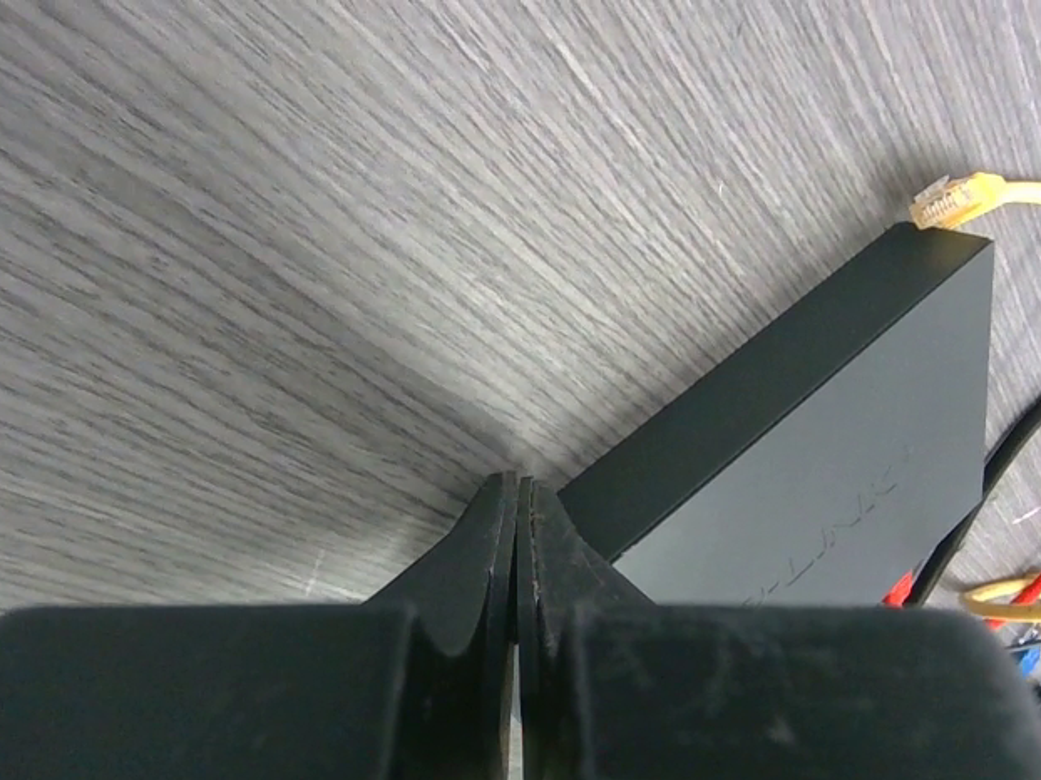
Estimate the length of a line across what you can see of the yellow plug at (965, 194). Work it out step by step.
True size ≈ 2.6 cm
Edges: (912, 219), (1002, 178)
Size in pixels = √((1002 − 912)² + (219 − 178)²) = 99 px
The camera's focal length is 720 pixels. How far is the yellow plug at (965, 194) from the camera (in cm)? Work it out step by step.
Distance = focal length × true size / size in pixels = 720 × 2.6 / 99 = 18.9 cm
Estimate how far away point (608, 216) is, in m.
0.14
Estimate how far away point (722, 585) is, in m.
0.17
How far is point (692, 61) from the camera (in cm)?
13.7
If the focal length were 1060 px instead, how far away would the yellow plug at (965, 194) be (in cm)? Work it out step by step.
Distance = focal length × true size / size in pixels = 1060 × 2.6 / 99 = 27.8 cm
